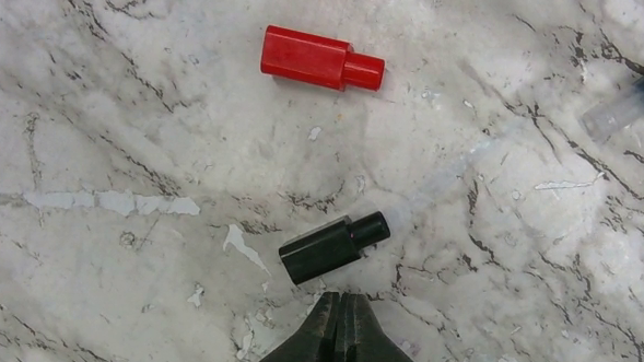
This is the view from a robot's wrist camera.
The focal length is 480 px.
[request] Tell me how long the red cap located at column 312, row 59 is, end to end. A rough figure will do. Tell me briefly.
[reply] around 3 cm
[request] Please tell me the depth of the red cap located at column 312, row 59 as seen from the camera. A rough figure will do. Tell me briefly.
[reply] Looks like 13 cm.
